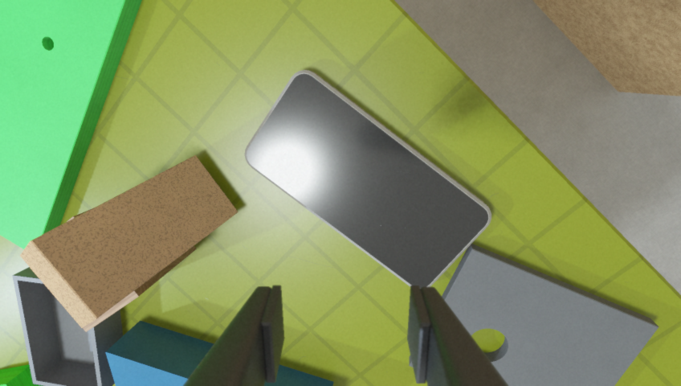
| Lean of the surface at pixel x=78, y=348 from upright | 90° |
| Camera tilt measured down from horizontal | 72° |
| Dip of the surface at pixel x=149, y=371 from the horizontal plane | 18° |
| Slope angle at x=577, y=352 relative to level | 0° |
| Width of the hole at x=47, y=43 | 0.3 inches |
